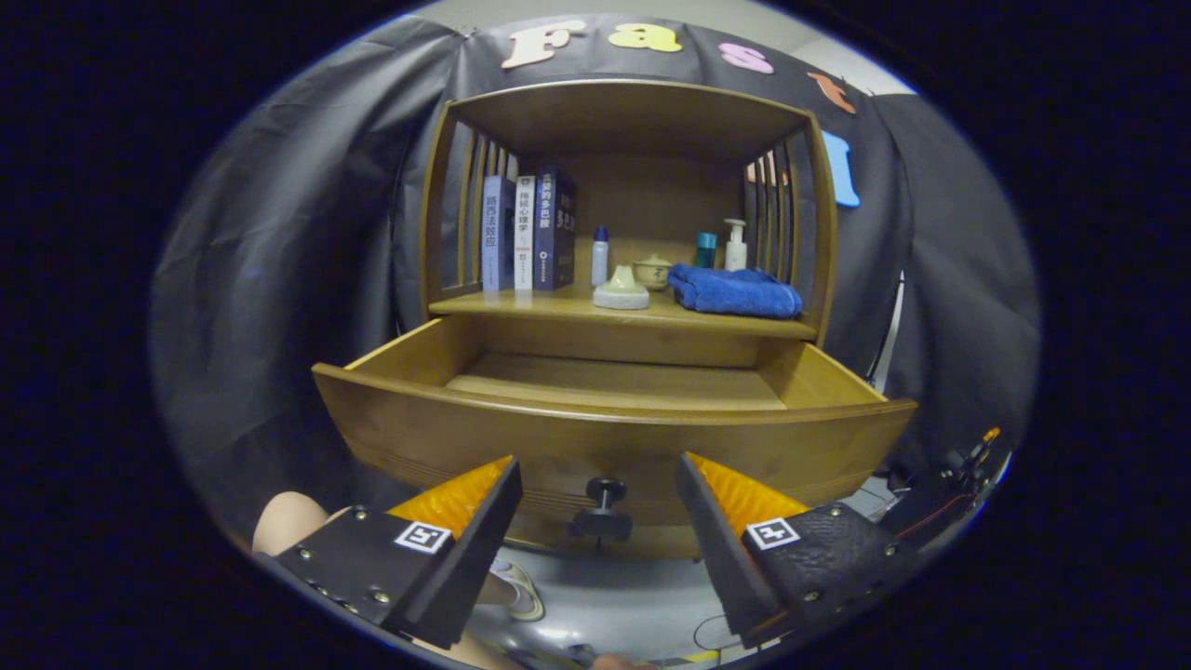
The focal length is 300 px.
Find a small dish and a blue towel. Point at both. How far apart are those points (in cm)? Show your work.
Small dish: pixel (621, 290), depth ~ 37.6 cm
Blue towel: pixel (735, 290), depth ~ 36.5 cm
Offset in the image plane ~ 15.0 cm
Depth offset = 37.6 - 36.5 = 1.1 cm
Total distance = sqrt(offset in the image plane**2 + depth offset**2) = sqrt(15.0**2 + 1.1**2) = 15.0 cm
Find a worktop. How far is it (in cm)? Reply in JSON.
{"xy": [558, 305], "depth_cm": 39.8}
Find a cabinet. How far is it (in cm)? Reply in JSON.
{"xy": [623, 121], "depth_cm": 39.3}
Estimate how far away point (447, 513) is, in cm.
8.4
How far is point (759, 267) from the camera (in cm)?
51.9
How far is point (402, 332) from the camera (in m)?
0.71
